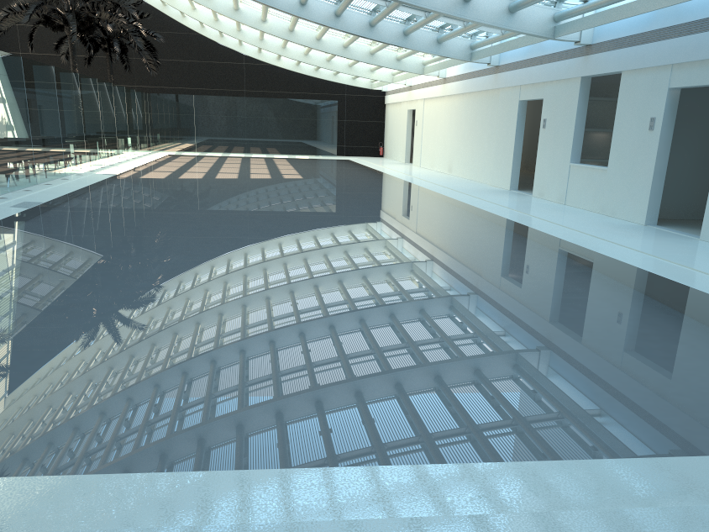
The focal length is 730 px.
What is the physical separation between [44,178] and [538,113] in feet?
64.3

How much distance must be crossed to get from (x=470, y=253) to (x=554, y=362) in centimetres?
490

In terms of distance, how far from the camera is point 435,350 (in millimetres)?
5448

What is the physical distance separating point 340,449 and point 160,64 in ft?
125

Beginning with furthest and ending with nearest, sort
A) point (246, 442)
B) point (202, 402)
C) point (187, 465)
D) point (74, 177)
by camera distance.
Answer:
1. point (74, 177)
2. point (202, 402)
3. point (246, 442)
4. point (187, 465)

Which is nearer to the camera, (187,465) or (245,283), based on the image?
(187,465)

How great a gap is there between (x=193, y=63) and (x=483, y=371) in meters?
36.7

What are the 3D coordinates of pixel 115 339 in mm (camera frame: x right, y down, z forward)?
(-1772, 543, 5447)

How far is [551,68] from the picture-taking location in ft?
59.9

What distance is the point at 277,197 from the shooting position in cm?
1691

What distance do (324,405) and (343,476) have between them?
3.14ft

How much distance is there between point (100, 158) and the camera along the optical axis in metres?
25.2

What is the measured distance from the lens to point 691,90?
564 inches

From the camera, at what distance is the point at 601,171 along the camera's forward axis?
15470 millimetres

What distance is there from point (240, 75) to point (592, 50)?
2602cm

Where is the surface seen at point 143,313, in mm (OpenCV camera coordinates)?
(-1792, 398, 6276)

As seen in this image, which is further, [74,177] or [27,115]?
[74,177]

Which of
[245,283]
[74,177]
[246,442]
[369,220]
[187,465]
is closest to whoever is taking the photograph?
[187,465]

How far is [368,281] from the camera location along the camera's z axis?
7.91 metres

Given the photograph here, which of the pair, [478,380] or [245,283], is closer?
[478,380]

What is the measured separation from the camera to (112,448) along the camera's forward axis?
140 inches

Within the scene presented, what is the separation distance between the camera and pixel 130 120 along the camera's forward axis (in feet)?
105

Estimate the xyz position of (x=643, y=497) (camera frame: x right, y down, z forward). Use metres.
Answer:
(1.30, 1.02, 3.15)
